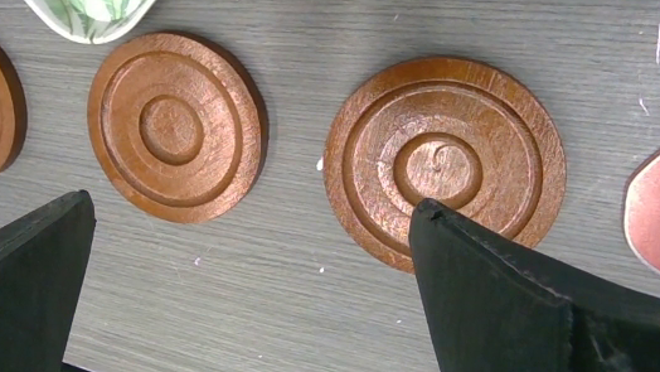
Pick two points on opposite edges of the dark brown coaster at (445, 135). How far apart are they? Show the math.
Real size: about 10.7 cm
Edge pixels: (326, 184), (558, 135)
Size in the image = sqrt((558 - 326)^2 + (184 - 135)^2) = 237 px
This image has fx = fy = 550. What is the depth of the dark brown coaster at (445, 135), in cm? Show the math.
Depth = focal length * real size / size in the image = 550 * 10.7 / 237 = 24.8 cm
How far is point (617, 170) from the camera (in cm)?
23.8
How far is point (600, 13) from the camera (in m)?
0.22
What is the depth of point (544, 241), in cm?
25.7
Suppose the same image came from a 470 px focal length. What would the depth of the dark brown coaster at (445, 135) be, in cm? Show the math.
Depth = focal length * real size / size in the image = 470 * 10.7 / 237 = 21.2 cm
